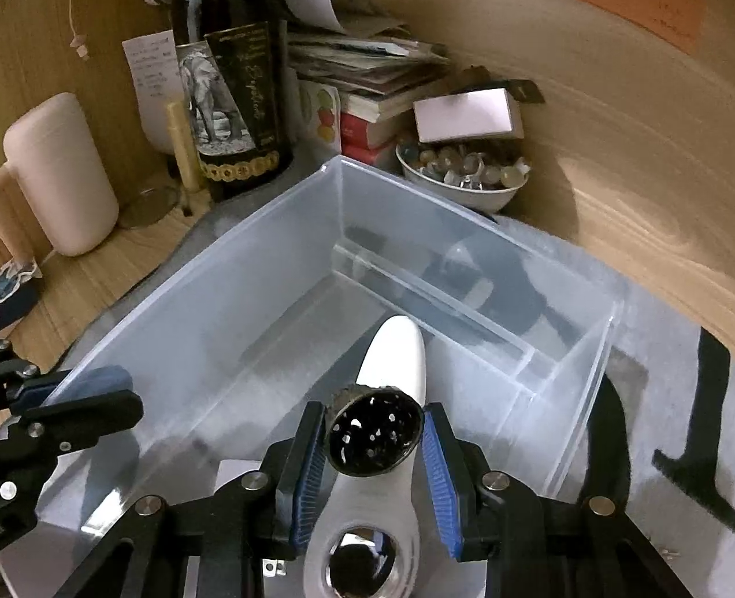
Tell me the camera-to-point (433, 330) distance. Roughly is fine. 21cm
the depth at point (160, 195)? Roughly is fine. 32cm
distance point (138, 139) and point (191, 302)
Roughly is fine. 31cm
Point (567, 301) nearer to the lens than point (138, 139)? yes
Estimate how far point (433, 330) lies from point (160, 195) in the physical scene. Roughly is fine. 31cm
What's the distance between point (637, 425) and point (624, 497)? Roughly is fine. 5cm
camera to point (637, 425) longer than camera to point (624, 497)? yes
